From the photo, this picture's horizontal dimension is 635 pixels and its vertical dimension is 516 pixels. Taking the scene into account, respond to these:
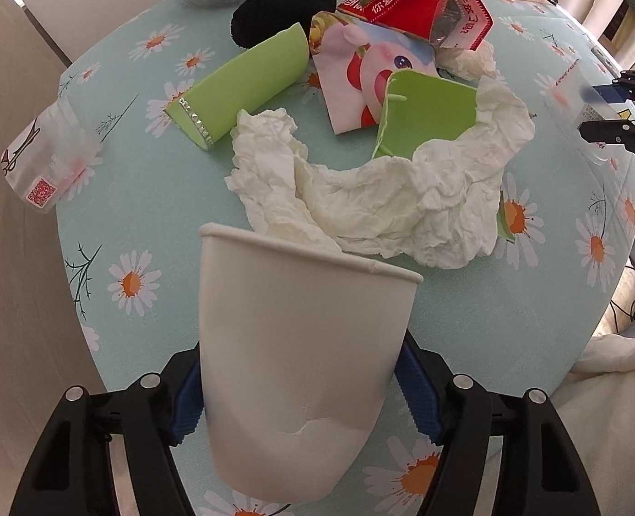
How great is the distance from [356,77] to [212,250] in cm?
12.6

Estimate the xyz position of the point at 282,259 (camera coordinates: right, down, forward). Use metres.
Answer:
(-0.009, 0.000, 0.071)

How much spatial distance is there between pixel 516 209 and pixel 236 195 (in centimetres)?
17.0

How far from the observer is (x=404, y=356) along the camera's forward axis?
94mm

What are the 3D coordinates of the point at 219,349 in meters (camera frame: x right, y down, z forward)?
(-0.028, 0.026, 0.075)

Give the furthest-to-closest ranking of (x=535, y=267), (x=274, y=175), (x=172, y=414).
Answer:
1. (x=535, y=267)
2. (x=274, y=175)
3. (x=172, y=414)

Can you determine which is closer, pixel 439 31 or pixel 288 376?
pixel 288 376

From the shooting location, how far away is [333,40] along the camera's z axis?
123 mm

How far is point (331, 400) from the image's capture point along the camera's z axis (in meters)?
0.082

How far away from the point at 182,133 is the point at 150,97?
0.065 m

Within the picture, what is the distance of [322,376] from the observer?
7.9 cm

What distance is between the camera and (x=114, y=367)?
0.425 feet

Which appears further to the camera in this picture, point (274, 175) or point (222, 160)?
point (222, 160)

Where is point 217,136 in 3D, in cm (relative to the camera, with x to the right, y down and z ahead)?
(-5.1, -6.3, 12.9)

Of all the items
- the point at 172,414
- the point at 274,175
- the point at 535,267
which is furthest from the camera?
the point at 535,267

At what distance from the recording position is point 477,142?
0.113 metres

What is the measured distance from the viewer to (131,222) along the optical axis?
0.486 ft

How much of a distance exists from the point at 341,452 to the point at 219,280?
0.074 meters

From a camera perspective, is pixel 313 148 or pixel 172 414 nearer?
pixel 172 414

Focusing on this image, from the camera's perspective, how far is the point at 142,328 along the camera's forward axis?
13.5cm

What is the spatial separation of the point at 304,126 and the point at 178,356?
14.1 cm

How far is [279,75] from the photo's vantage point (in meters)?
0.129

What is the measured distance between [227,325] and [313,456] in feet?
0.179
